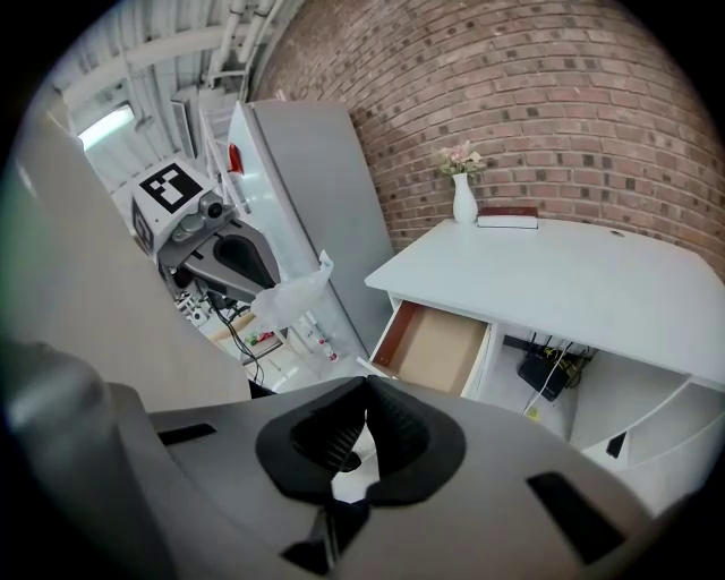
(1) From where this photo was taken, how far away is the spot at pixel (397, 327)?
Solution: ~62.9 centimeters.
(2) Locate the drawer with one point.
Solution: (436, 347)
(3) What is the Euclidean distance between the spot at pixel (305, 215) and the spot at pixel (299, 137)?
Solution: ~39.3 centimeters.
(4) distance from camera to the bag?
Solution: ~16.7 centimeters.
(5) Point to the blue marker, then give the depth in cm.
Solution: I can't answer that: there isn't a blue marker in the photo.
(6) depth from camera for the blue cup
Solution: I can't answer that: there isn't a blue cup in the photo.
